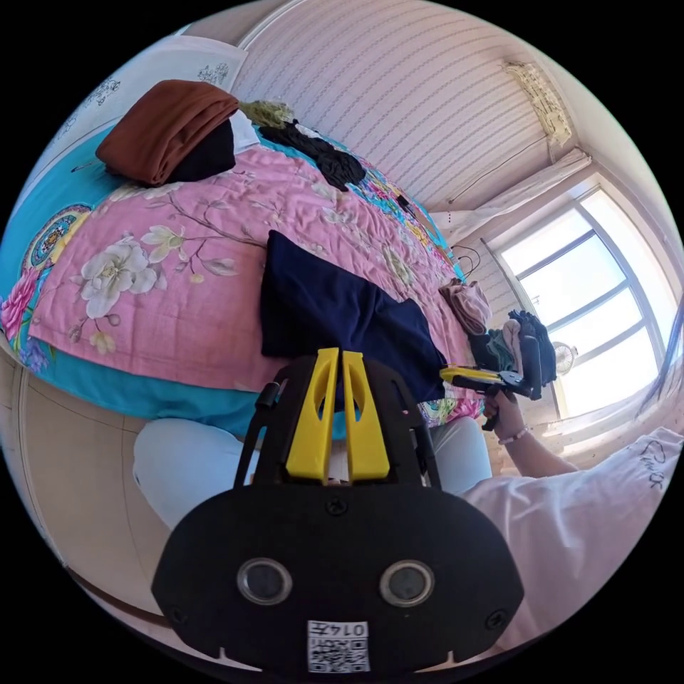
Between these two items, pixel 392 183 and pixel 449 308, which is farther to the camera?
pixel 392 183

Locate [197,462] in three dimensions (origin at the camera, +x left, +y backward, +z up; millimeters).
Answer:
(187, -189, -145)

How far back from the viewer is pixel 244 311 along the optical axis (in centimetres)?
25.6

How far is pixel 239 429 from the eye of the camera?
0.255m

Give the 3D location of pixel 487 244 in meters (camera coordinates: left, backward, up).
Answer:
(-1.593, -1.710, 1.157)

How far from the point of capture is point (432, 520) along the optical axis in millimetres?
40

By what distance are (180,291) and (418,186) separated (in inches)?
90.54

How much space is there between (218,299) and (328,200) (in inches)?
20.71

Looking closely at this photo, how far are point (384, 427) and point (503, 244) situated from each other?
2.661 meters

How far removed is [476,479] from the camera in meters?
0.369

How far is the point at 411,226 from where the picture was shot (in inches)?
40.79

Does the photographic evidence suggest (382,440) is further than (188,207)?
No

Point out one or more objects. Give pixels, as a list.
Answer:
- striped wall [399,92]
- big window [592,299]

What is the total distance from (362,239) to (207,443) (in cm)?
63.1

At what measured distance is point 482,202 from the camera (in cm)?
157.7

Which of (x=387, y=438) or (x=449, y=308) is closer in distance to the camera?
(x=387, y=438)

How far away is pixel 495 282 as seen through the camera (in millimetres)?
1617

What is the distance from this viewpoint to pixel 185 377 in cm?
19.7
